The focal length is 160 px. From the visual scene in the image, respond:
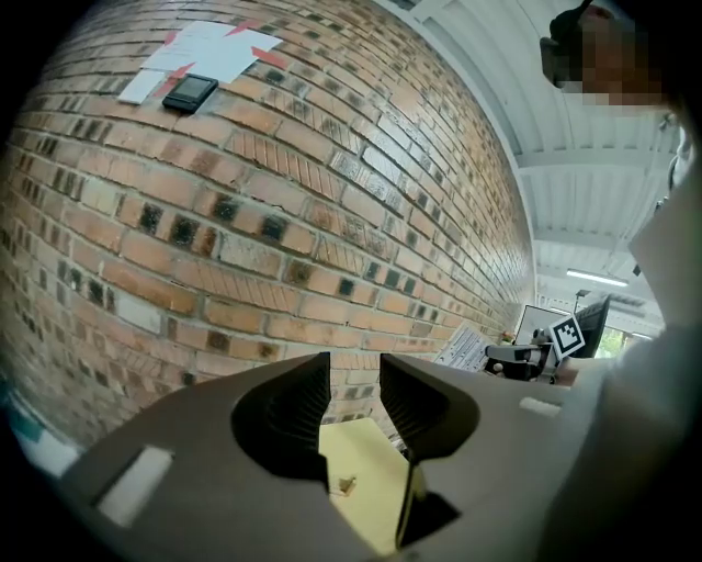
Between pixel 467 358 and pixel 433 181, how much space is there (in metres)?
0.496

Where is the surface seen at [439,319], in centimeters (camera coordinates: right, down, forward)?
(33.7, 16.0, 58.8)

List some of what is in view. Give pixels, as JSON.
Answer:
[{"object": "holder", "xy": [347, 483]}]

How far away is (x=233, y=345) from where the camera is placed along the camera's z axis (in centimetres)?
27.7

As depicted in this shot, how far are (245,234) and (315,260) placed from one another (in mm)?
140

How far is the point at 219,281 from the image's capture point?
250mm

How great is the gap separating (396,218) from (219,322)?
1.494 feet

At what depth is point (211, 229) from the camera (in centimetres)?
22.7

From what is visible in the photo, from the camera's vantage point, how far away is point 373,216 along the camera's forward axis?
14.53 inches

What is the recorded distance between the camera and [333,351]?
390mm

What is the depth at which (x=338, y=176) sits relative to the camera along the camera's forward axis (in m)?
0.312

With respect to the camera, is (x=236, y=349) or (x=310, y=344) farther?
(x=310, y=344)

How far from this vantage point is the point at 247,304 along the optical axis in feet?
0.919

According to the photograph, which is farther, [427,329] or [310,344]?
[427,329]

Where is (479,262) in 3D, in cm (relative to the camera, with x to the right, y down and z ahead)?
(62.1, -7.8, 68.8)

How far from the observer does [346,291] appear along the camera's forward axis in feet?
1.226

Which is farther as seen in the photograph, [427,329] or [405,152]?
[427,329]

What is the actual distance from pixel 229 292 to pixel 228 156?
0.247 meters
